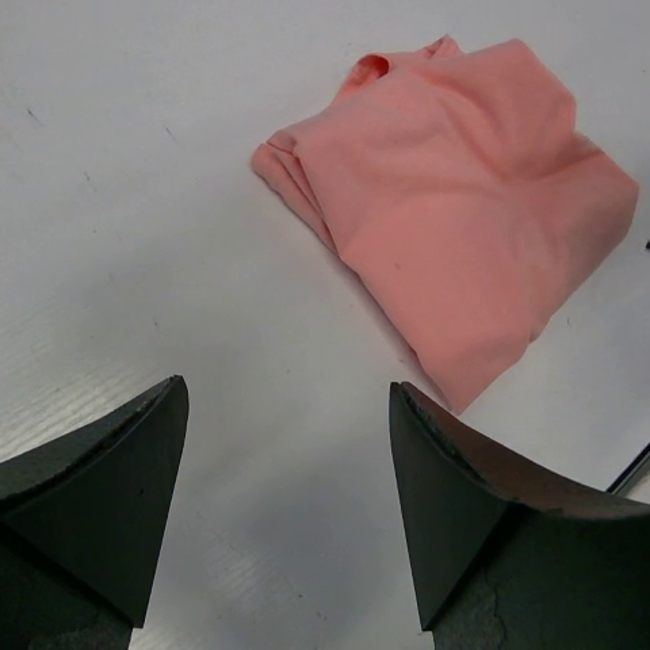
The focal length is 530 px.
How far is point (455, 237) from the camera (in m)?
0.374
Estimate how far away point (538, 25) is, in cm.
48.7
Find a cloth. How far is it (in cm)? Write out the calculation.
Pixel: (446, 175)
Opposite edges: (356, 65), (557, 306)
Apparent span = √((557 − 356)² + (306 − 65)²) = 314 px
Actual span ≈ 23.1 cm
Distance from the camera = focal length × actual span / apparent span = 530 × 23.1 / 314 = 39.0 cm
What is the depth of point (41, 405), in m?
0.296
